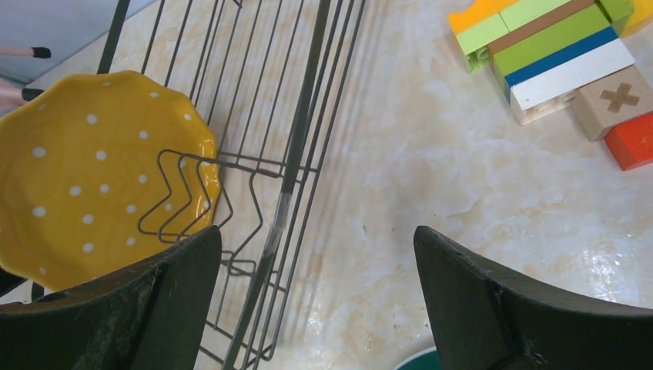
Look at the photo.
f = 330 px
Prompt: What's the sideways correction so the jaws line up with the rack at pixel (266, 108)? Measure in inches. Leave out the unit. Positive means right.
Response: -2.5

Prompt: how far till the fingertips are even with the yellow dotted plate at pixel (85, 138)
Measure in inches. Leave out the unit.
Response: 4.6

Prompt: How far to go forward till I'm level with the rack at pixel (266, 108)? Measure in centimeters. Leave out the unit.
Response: 22.7

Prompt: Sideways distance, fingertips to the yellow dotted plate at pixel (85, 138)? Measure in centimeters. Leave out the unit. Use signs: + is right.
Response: -18.6

